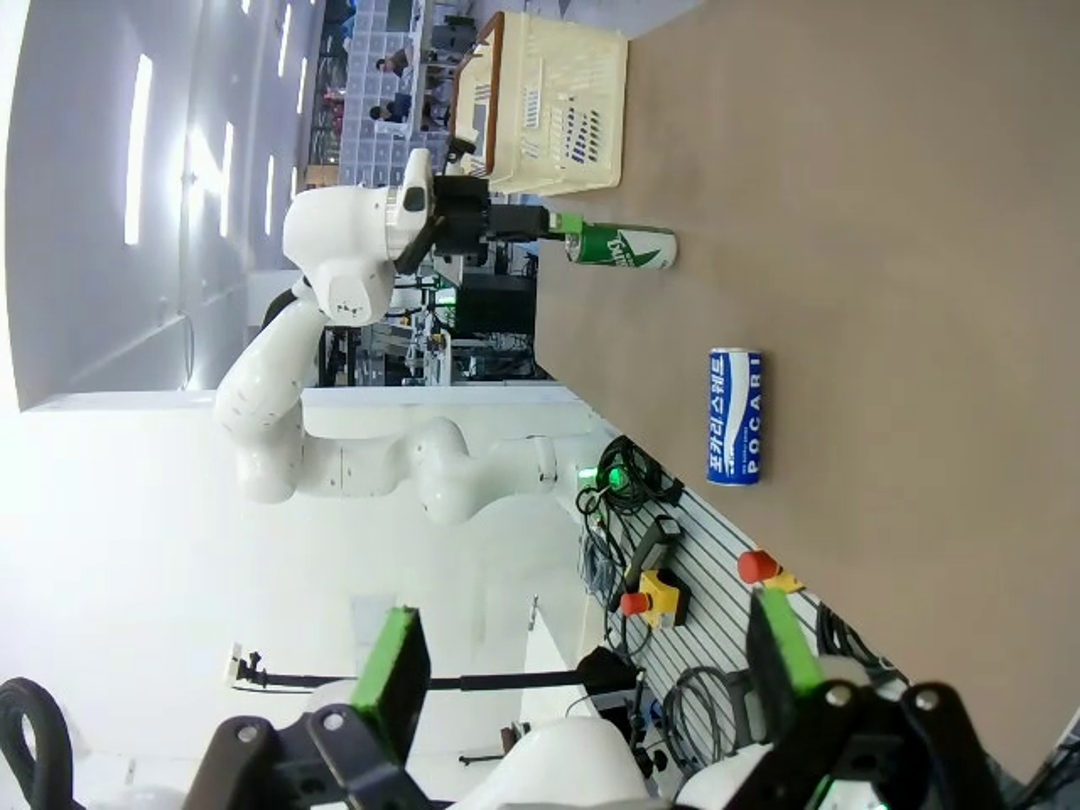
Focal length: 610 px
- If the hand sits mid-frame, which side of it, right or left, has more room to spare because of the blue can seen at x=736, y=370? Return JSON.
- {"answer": "left"}
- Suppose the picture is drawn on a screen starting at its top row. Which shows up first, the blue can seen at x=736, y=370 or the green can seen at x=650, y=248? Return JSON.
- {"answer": "the green can"}
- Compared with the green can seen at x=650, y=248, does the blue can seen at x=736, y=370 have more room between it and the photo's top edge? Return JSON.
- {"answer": "yes"}
